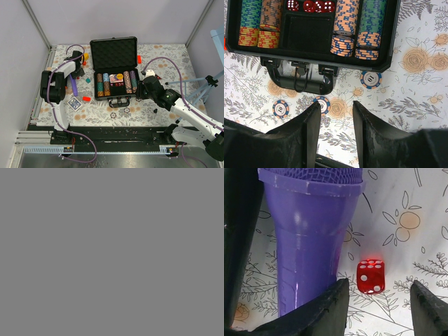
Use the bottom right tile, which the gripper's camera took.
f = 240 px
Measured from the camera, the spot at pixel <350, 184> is 4 inches away.
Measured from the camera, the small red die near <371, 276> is 6 inches away.
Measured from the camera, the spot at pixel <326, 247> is 5 inches away.
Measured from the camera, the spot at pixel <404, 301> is 6 inches away.
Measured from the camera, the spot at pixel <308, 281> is 5 inches away.
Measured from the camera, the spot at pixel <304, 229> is 4 inches away.
